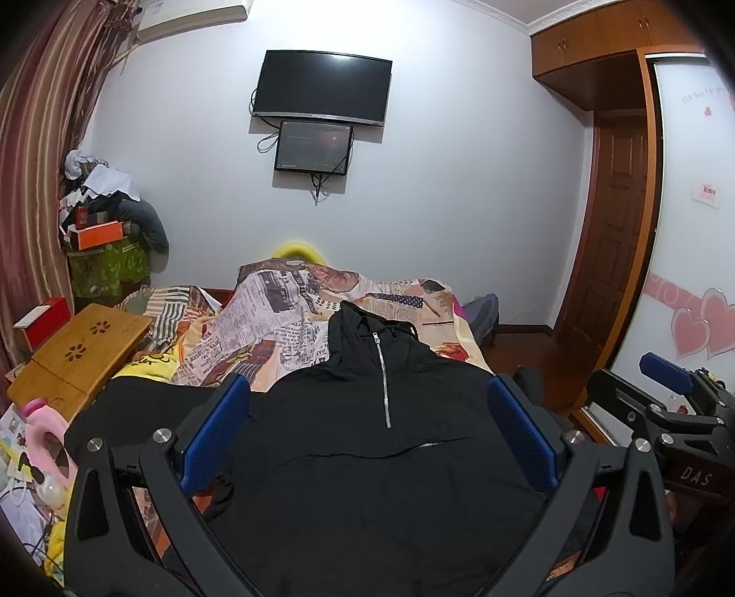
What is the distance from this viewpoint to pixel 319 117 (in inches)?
49.39

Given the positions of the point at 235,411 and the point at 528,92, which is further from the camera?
the point at 528,92

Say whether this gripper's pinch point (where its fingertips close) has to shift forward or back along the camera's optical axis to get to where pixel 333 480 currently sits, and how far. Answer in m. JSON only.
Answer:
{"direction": "forward", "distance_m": 0.162}

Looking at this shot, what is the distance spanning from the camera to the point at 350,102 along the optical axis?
1.246 meters

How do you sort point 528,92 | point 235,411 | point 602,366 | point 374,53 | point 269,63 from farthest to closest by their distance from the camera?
1. point 528,92
2. point 374,53
3. point 269,63
4. point 602,366
5. point 235,411

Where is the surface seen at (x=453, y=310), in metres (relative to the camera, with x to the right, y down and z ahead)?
(0.306, 0.052, 0.987)

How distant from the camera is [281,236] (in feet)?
5.068

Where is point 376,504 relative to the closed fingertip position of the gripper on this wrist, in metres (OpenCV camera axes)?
(0.010, 0.203, 0.127)

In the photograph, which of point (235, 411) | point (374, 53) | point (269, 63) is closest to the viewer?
point (235, 411)

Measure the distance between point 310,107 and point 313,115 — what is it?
0.053 m

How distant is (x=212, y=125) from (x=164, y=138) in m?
0.337

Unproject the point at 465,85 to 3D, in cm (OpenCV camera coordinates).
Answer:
(60.4, -131.9, 132.7)

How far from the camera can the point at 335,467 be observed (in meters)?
0.315

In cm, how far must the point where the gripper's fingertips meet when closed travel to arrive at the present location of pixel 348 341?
44.3

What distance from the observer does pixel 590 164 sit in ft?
5.163

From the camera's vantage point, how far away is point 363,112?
4.203 ft

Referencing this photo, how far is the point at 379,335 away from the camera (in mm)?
585

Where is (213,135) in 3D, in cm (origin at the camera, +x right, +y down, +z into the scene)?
(-88.2, -90.9, 123.4)

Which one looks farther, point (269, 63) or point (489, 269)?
point (489, 269)

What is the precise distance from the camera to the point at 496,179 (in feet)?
5.256

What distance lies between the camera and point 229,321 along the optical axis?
66.5cm

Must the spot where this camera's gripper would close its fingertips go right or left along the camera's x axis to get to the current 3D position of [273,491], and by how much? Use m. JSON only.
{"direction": "left", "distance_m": 0.115}

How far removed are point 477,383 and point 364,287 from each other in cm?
53.8

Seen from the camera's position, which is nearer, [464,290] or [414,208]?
[414,208]

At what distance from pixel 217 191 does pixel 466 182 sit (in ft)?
4.887

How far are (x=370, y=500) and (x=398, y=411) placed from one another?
7.03 inches

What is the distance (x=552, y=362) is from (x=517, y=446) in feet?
6.923
